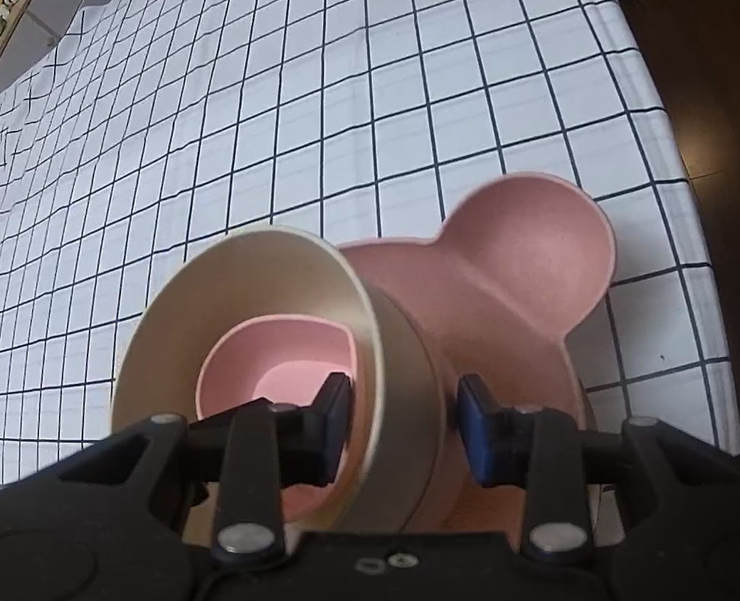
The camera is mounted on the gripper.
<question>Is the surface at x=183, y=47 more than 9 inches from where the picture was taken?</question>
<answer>yep</answer>
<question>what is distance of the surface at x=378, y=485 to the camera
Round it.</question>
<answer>roughly 4 inches</answer>
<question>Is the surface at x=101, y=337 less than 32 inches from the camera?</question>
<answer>yep</answer>
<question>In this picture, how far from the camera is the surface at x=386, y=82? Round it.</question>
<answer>roughly 13 inches</answer>
